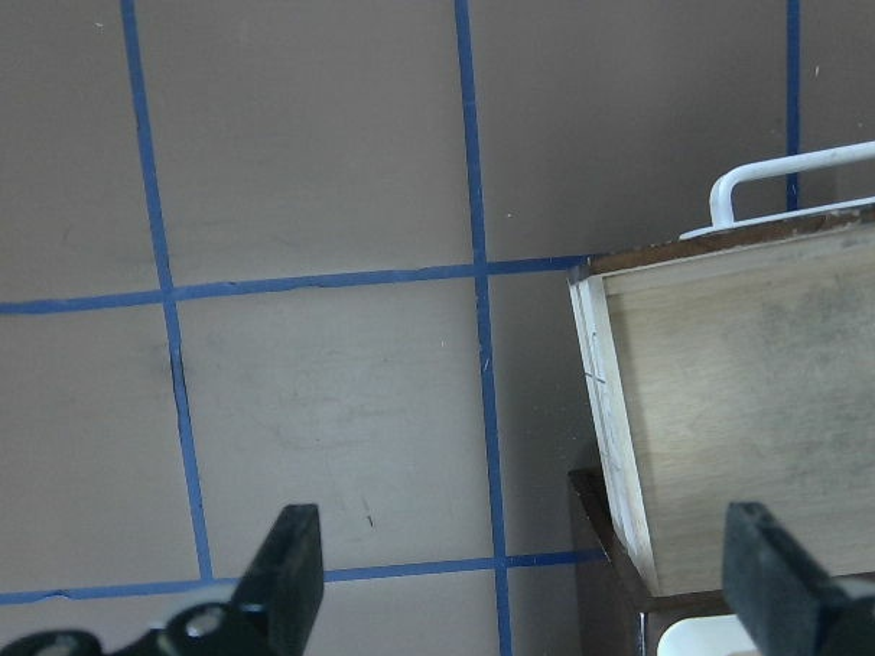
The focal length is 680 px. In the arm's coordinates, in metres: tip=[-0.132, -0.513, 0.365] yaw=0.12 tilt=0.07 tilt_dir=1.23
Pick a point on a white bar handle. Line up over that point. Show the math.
White bar handle: pixel (727, 210)
Going straight down, the gripper lands at: (484, 329)
Error right in the picture ≈ 0.131 m
Error up in the picture ≈ 0.080 m
Picture right, in the arm's axes = (cos(yaw), sin(yaw)) = (cos(0.12), sin(0.12)) = (0.993, 0.120)
Picture up, in the arm's axes = (-sin(yaw), cos(yaw)) = (-0.120, 0.993)
Move = error right × picture right + error up × picture up = 0.131 × (0.993, 0.120) + 0.080 × (-0.120, 0.993) = (0.120, 0.095) m
New position = tip + move = (-0.132, -0.513) + (0.120, 0.095) = (-0.012, -0.418) m
Length of the move = √(0.120² + 0.095²) = 0.153 m
Lined up before moving (within 0.02 m)? 0.153 ≥ 0.02, so no
